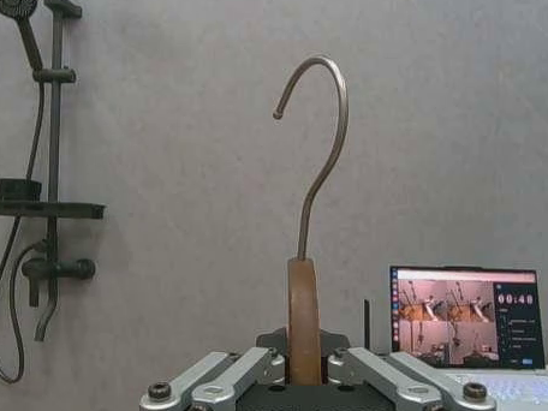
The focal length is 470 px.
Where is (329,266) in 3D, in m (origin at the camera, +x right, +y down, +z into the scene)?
(0.152, 0.166, 1.275)

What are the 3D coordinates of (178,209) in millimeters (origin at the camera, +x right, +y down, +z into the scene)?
(-265, 13, 1314)

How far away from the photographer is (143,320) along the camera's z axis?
1309 millimetres

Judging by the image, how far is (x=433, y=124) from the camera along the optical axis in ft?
4.161

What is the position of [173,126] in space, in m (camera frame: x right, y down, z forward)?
(-0.277, -0.217, 1.324)

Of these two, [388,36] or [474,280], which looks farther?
[388,36]

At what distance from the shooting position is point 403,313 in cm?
105.1

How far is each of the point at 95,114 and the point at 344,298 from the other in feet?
2.829

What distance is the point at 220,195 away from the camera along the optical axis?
51.44 inches

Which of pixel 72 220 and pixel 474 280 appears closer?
pixel 474 280

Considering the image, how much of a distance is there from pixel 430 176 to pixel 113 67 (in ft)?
3.032

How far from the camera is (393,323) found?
1042 millimetres

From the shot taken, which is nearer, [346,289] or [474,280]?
[474,280]

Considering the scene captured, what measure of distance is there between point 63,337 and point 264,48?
3.248ft

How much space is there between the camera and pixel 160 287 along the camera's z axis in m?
1.309

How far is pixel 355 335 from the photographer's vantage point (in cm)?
125.7

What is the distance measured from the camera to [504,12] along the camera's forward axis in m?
1.266

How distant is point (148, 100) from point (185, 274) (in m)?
0.496

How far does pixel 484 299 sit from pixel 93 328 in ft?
3.408

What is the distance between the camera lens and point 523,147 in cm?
124.7

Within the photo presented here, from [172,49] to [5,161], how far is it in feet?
1.891
